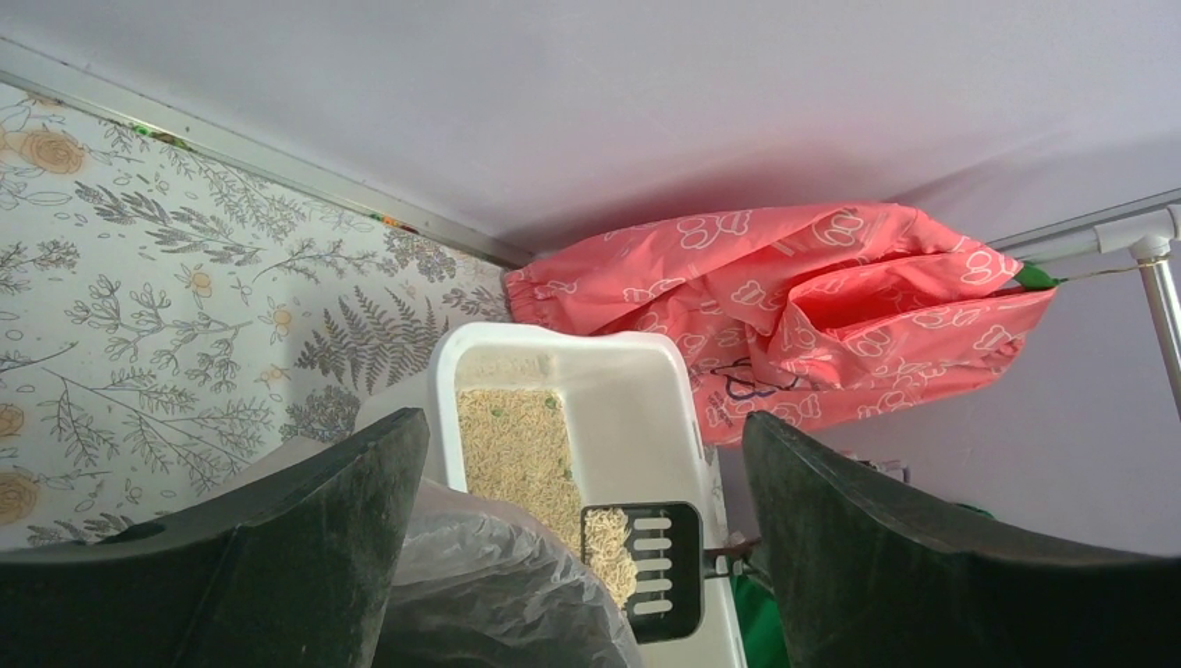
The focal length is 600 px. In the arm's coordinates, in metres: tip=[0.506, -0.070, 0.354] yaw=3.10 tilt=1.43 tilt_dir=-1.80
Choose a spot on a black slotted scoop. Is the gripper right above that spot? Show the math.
Black slotted scoop: pixel (666, 604)
Where the gripper would land: (122, 535)
Gap right in the picture ≈ 0.314 m
Gap up in the picture ≈ -0.029 m
Picture right, in the arm's axes = (cos(yaw), sin(yaw)) = (cos(3.10), sin(3.10)) = (-0.999, 0.042)
Picture up, in the arm's axes = (-sin(yaw), cos(yaw)) = (-0.042, -0.999)
Move = gap right × picture right + gap up × picture up = 0.314 × (-0.999, 0.042) + (-0.029) × (-0.042, -0.999) = (-0.312, 0.042) m
Target = tip + move = (0.506, -0.070) + (-0.312, 0.042) = (0.194, -0.028) m
Length of the move = √((-0.312)² + 0.042²) = 0.315 m
Lined up (within 0.02 m)? 0.315 ≥ 0.02, so no
